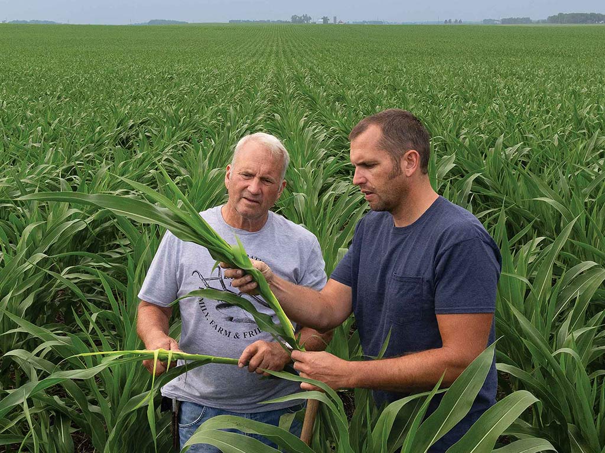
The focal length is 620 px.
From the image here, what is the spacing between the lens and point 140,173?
466cm

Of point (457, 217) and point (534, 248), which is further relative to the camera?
point (534, 248)

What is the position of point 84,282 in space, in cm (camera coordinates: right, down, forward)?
(-116, 30, 327)

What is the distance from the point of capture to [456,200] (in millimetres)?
3541

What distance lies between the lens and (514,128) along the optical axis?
20.8 feet

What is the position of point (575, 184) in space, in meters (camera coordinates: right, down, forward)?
(1.60, -0.24, 3.60)

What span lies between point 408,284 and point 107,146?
5.03m

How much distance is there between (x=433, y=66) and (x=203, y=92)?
9874mm

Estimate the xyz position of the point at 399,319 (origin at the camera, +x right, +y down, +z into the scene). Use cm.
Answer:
(26, 25, 168)

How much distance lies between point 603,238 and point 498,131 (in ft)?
11.9

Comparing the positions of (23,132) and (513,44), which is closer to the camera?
(23,132)

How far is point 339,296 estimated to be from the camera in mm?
1899

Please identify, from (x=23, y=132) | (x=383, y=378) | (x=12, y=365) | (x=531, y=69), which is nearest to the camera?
(x=383, y=378)

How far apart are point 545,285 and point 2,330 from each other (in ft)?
7.37

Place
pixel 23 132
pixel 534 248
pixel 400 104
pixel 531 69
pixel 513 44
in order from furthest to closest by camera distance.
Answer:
1. pixel 513 44
2. pixel 531 69
3. pixel 400 104
4. pixel 23 132
5. pixel 534 248

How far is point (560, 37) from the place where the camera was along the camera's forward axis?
46719 millimetres

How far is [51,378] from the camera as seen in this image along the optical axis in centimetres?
144

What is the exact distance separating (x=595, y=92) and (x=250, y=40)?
3714cm

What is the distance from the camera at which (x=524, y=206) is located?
12.8 ft

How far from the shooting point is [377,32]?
5975 cm

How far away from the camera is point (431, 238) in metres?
1.59

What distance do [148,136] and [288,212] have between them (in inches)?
181

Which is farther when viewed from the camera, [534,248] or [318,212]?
[318,212]
